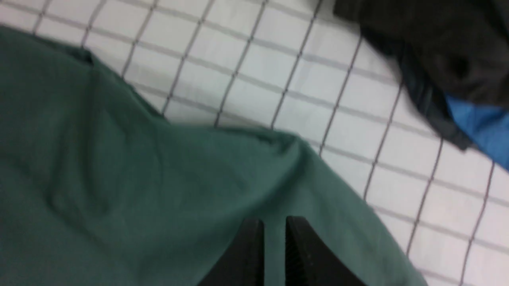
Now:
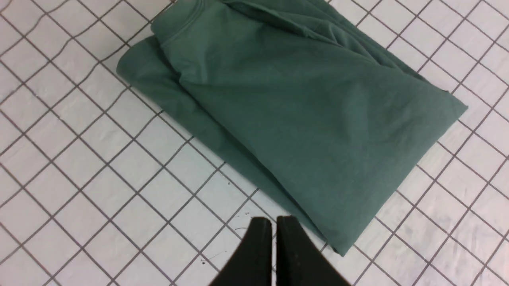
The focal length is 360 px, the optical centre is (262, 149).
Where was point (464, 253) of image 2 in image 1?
out of view
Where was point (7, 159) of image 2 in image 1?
out of view
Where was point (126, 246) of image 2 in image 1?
out of view
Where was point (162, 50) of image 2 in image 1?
out of view
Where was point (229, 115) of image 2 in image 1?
out of view
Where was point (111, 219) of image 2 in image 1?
out of view
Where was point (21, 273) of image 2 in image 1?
out of view
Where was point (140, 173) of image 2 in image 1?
out of view
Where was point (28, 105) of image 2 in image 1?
out of view
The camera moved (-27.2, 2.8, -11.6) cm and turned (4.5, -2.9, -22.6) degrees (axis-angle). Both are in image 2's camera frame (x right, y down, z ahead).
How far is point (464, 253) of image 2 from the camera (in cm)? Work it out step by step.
Same point in image 1: out of view, so can't triangulate
Depth ≈ 39.6 cm
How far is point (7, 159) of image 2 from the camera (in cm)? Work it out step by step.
Same point in image 1: out of view, so can't triangulate
Depth ≈ 39.8 cm
